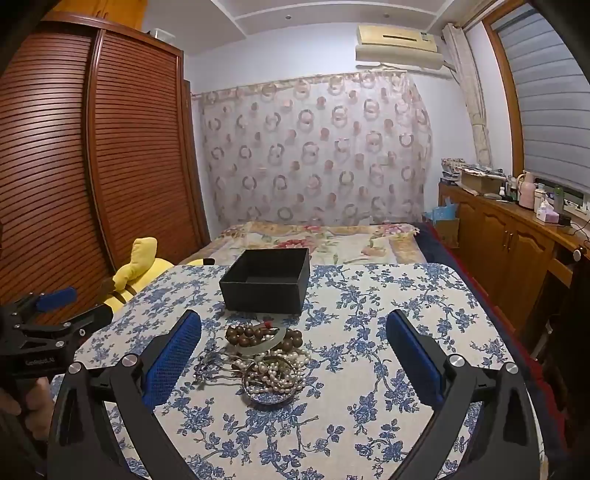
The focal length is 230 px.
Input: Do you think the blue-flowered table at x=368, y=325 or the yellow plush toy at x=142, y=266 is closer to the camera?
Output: The blue-flowered table
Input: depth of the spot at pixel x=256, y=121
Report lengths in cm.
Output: About 197.5 centimetres
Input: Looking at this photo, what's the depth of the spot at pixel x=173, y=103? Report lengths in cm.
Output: About 106.1 centimetres
